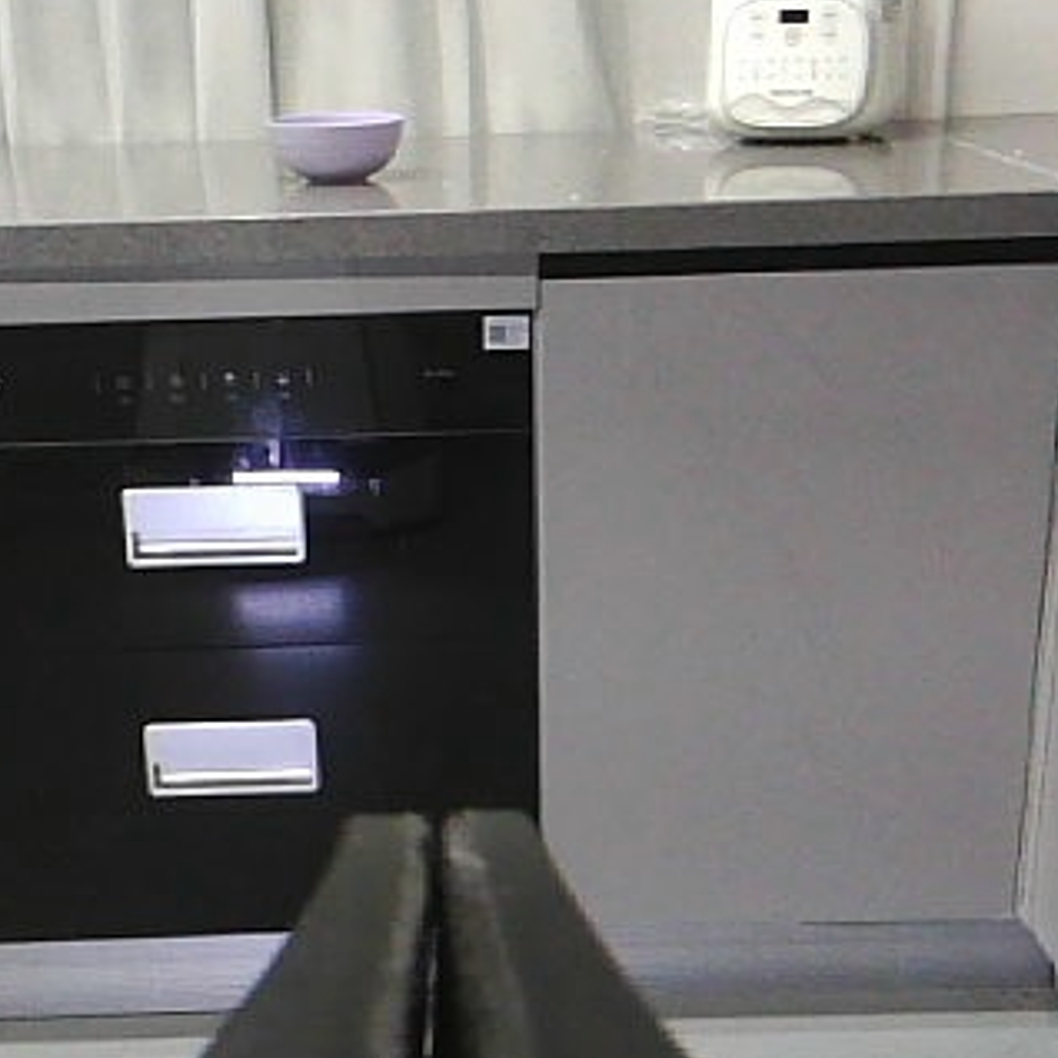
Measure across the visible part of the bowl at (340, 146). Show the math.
Actual size ≈ 11.5 cm
Edge pixels: (274, 146), (397, 146)
Apparent size = 397 - 274 = 123 px
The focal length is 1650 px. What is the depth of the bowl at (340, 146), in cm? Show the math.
Distance = focal length × actual size / apparent size = 1650 × 11.5 / 123 = 154.3 cm
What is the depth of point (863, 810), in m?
1.543
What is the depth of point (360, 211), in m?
1.410
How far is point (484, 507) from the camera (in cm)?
148.8
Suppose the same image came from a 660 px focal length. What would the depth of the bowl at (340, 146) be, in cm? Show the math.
Distance = focal length × actual size / apparent size = 660 × 11.5 / 123 = 61.7 cm
